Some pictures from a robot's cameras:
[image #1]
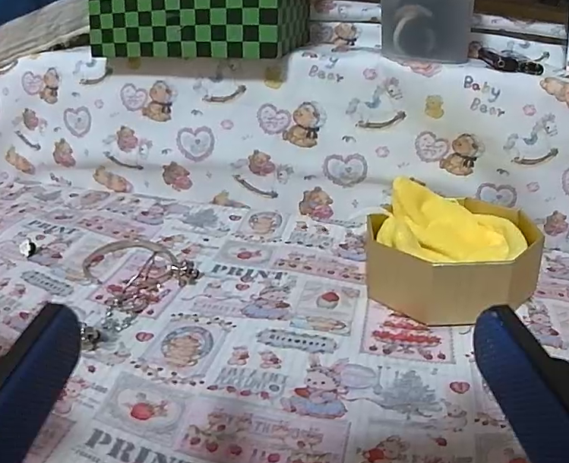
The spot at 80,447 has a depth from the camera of 7.2 inches.
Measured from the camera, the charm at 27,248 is 12.9 inches away.
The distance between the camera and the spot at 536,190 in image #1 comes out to 13.6 inches.
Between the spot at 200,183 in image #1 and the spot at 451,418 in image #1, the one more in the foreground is the spot at 451,418 in image #1.
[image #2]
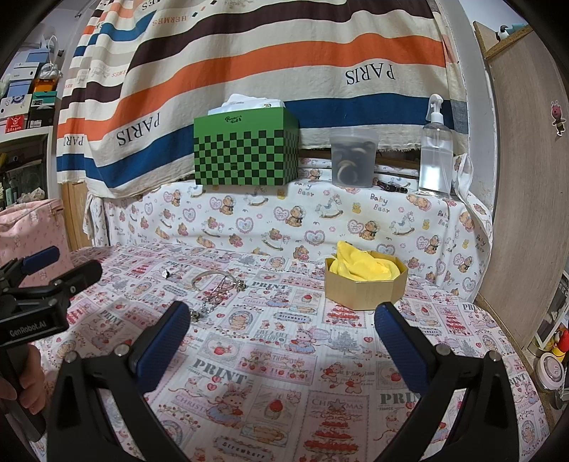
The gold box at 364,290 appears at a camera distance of 9.8 inches.
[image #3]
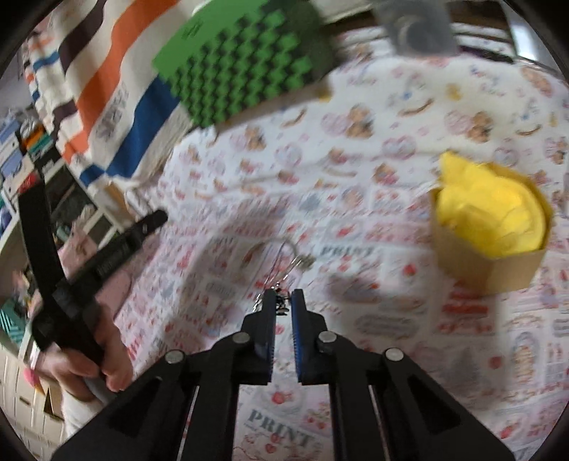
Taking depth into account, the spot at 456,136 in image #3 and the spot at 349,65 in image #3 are 5.2 inches apart.
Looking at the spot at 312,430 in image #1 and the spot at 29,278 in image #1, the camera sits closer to the spot at 312,430 in image #1.
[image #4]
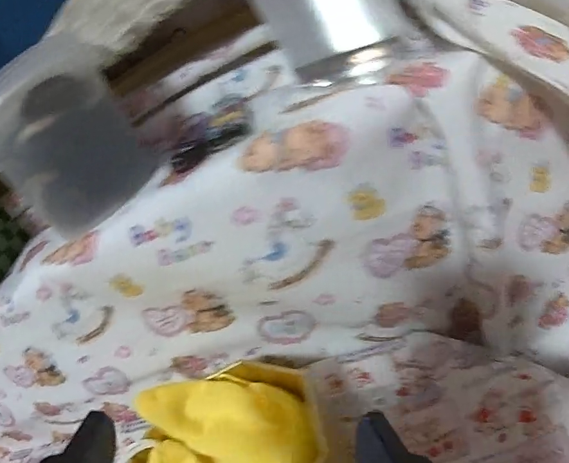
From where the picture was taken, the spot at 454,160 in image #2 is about 12.2 inches away.
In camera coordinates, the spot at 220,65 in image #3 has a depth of 6.4 inches.
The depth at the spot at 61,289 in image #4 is 7.9 inches.
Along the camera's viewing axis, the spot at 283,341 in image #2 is 8.3 inches out.
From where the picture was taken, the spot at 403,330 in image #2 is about 2.9 inches away.
